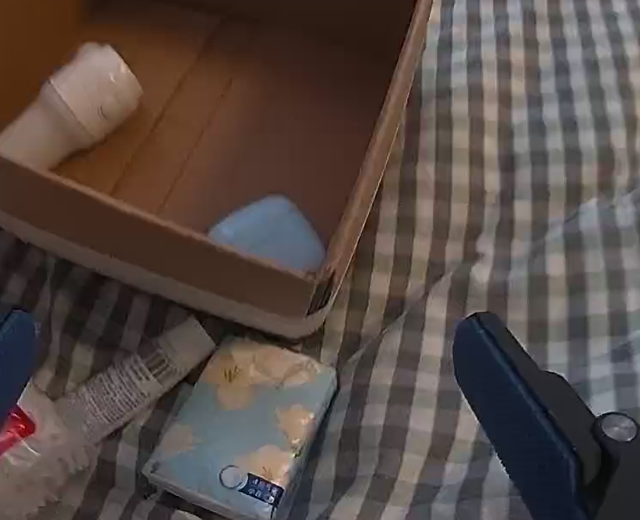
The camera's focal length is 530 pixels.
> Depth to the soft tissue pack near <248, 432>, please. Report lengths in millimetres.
The soft tissue pack near <248, 432> sits about 197 millimetres away.
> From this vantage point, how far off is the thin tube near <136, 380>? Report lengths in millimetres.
It's roughly 218 millimetres from the lens.
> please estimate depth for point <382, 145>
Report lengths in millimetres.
Roughly 172 millimetres from the viewpoint.
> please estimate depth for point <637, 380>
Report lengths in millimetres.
Point <637, 380> sits about 170 millimetres away.
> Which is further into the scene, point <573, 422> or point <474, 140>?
Looks like point <474, 140>.
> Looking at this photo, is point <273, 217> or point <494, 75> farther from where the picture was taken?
Point <494, 75> is further away.
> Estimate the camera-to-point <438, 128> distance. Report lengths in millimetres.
Looks like 278 millimetres.
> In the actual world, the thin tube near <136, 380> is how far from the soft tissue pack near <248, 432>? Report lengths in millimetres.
roughly 57 millimetres
